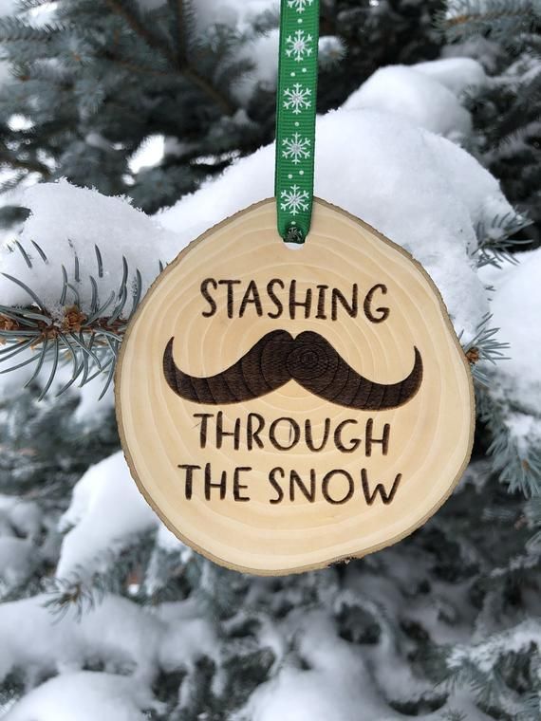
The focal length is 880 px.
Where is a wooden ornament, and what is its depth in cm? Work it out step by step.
Location: (292, 393)
Opposite edges: (272, 199), (312, 566)
Span in pixels = sqrt((312 - 272)**2 + (566 - 199)**2) = 369 px
Real span ~ 9.0 cm
Distance = focal length * real span / span in pixels = 880 * 9.0 / 369 = 21.5 cm
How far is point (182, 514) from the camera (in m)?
0.215
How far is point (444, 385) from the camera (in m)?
0.212
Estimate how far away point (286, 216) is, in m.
0.207
